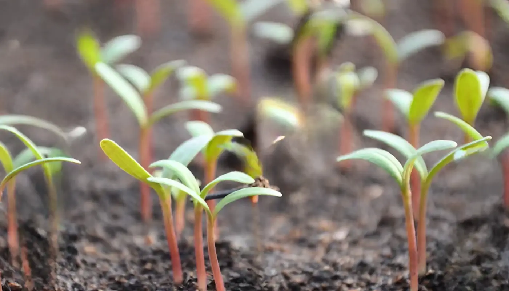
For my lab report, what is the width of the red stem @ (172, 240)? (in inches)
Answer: Approx. 0.1 inches
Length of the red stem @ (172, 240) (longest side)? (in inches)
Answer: Approx. 0.9 inches
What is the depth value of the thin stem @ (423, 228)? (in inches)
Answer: Approx. 6.9 inches
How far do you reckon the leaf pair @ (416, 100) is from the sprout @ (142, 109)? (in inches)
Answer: Approx. 3.0 inches
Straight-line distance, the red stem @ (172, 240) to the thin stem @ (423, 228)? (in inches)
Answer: Approx. 2.5 inches
